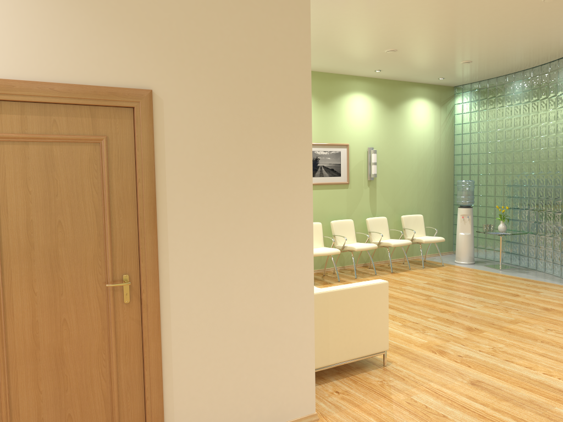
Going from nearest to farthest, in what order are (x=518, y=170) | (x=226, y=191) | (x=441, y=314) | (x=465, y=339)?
1. (x=226, y=191)
2. (x=465, y=339)
3. (x=441, y=314)
4. (x=518, y=170)

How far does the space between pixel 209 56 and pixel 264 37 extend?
39cm

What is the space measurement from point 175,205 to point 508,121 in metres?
7.61

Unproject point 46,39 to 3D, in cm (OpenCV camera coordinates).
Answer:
(-114, -83, 236)

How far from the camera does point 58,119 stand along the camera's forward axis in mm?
2411

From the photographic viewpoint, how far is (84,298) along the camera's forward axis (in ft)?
8.26

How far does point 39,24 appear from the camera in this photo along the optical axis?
92.1 inches

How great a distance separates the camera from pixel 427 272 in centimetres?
813

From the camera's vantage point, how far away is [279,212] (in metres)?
3.07

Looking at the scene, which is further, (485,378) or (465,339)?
(465,339)

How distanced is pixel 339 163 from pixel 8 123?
6480mm

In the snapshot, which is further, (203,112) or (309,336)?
(309,336)

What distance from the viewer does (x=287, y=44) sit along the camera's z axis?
3030 millimetres

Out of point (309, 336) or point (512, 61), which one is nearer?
point (309, 336)

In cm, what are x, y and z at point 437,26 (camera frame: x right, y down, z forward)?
(182, -215, 568)

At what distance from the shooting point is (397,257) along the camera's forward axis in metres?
9.16

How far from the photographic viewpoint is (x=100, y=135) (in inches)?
99.0

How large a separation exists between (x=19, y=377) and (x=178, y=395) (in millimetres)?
838

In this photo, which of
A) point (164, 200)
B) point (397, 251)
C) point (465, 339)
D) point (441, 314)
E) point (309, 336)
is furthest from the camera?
point (397, 251)

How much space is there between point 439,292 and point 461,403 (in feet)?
11.0

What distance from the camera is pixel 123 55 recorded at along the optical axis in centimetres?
254

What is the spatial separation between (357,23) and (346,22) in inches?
5.1

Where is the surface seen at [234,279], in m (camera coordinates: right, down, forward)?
(-0.28, 0.41, 2.93)
